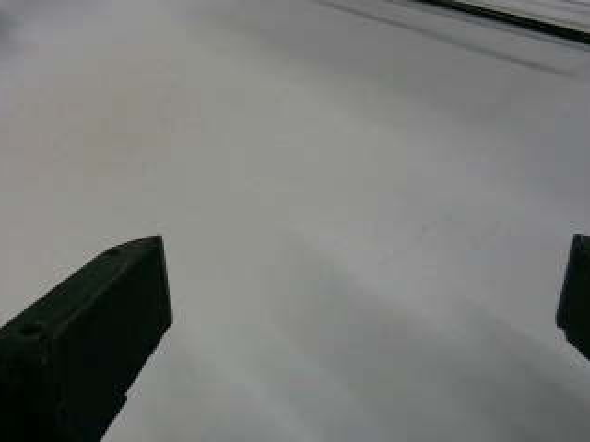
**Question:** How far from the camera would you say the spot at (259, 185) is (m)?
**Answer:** ~0.177m.

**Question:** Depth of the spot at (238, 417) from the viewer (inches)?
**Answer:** ~4.8in.

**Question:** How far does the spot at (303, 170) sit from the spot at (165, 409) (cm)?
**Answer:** ~10.4cm.

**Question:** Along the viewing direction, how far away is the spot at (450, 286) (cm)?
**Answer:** ~13.0cm.

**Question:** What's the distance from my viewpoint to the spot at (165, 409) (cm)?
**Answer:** ~13.0cm.

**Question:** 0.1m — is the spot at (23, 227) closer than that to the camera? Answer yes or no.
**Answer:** No.

